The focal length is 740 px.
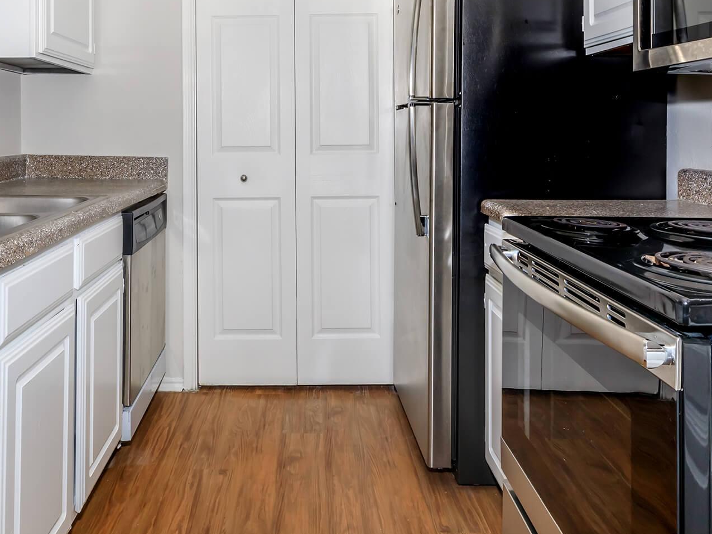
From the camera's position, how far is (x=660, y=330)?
922mm

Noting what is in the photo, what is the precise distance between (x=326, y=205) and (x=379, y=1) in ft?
3.06

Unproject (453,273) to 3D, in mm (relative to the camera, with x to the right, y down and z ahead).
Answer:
(305, 19, 2286)

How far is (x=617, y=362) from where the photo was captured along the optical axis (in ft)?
3.52

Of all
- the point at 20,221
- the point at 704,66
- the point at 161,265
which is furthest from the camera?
the point at 161,265

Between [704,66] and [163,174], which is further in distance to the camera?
[163,174]

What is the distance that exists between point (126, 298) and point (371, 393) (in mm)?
1211

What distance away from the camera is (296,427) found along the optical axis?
2913mm

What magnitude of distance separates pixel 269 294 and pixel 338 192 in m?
0.55

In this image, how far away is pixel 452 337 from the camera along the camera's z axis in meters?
2.32

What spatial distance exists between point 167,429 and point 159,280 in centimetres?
62

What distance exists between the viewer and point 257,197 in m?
3.31

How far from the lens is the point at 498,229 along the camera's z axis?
81.0 inches

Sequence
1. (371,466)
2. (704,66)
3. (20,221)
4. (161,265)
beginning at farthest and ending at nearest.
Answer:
(161,265) → (371,466) → (20,221) → (704,66)

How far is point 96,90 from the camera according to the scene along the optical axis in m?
3.28

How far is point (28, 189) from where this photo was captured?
2782 millimetres

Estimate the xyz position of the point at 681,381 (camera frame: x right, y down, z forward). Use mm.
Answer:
(394, 139, 887)

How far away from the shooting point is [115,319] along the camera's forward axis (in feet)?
8.04

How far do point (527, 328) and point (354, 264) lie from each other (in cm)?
185

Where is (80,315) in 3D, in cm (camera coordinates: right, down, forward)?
(-74, 13, 205)

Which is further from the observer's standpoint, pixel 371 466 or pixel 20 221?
pixel 371 466

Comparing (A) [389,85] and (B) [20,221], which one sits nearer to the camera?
(B) [20,221]

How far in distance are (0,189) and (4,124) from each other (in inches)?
18.5
